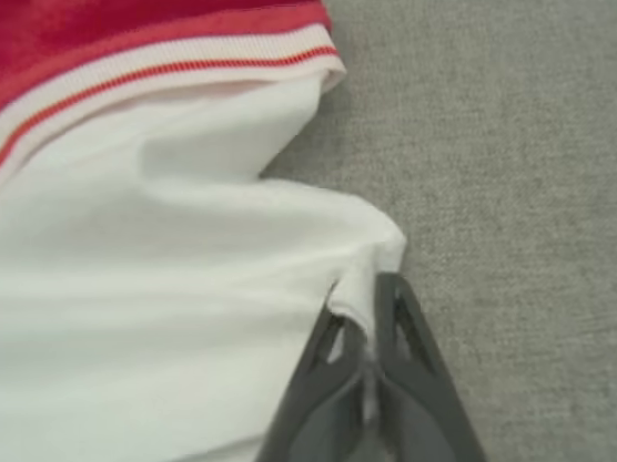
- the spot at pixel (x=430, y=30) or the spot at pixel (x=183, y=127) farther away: The spot at pixel (x=430, y=30).
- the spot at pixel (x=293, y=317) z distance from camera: 10.2 cm.
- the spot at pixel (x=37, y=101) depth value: 13.0 cm.
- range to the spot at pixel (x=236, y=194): 11.4 cm.
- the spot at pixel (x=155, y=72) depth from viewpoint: 13.0 cm.
